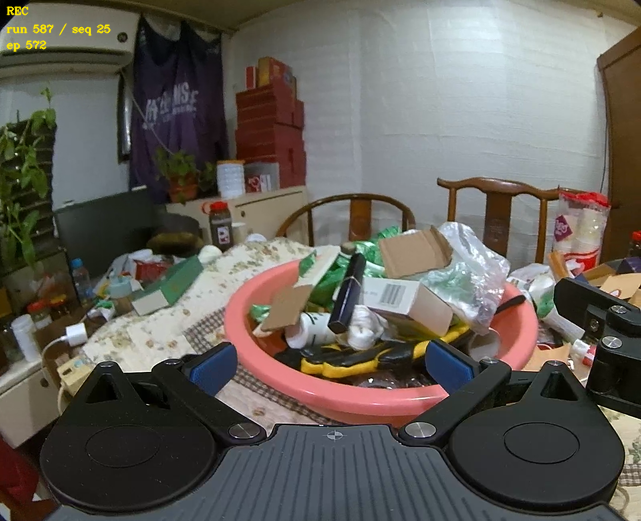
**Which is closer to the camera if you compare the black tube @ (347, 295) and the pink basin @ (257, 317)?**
the black tube

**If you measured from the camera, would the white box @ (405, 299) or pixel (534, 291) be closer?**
the white box @ (405, 299)

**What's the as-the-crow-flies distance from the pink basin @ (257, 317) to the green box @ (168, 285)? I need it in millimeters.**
248mm

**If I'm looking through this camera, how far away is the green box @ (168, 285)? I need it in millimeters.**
466mm

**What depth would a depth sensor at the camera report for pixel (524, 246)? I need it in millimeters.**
1378mm

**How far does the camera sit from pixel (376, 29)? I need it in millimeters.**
1295mm

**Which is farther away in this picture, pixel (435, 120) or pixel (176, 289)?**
pixel (435, 120)

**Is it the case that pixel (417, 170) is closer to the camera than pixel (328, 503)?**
no

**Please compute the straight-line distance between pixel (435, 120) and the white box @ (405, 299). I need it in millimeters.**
1444mm

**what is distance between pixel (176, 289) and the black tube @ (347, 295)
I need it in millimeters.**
358mm

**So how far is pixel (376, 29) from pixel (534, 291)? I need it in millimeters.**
1655mm

